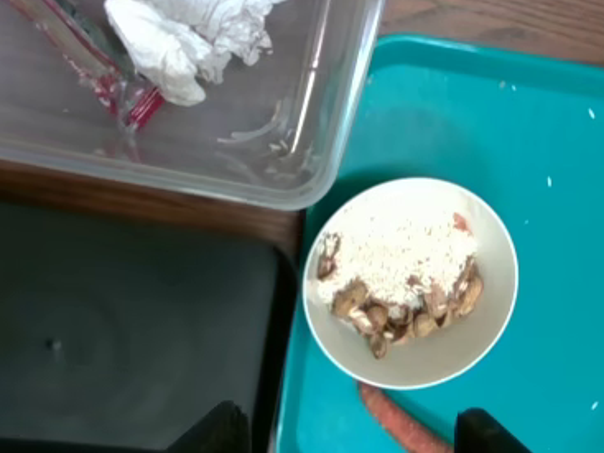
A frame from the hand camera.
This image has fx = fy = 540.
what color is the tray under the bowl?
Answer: teal
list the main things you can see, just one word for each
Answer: bowl, tray, bin, tissue, wrapper, sausage, rice
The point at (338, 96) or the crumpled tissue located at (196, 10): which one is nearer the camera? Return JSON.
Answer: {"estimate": "point at (338, 96)"}
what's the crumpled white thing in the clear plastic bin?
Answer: a crumpled tissue
